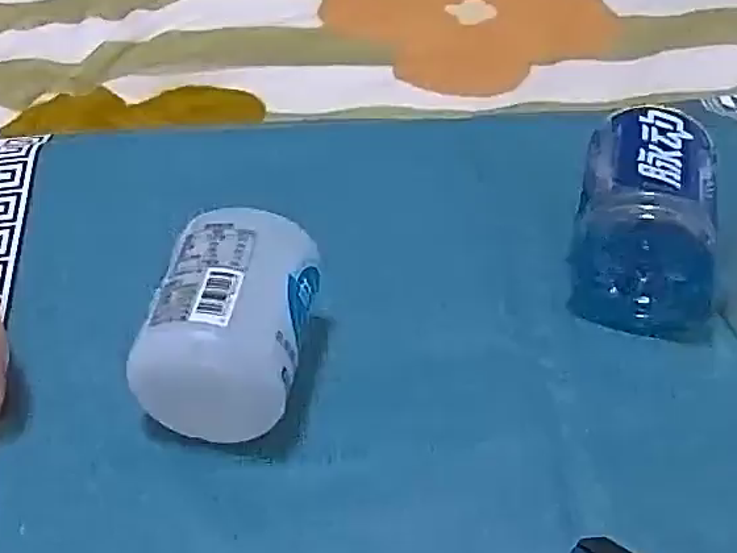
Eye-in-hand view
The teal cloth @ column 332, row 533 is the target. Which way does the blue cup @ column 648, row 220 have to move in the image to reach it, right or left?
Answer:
left
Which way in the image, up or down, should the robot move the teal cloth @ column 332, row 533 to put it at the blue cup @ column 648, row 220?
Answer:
up
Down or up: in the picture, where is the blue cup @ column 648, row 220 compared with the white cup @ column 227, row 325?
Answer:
up
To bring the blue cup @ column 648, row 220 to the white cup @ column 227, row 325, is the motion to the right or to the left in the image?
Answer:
left
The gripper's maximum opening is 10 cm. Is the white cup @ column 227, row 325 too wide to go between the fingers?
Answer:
No.
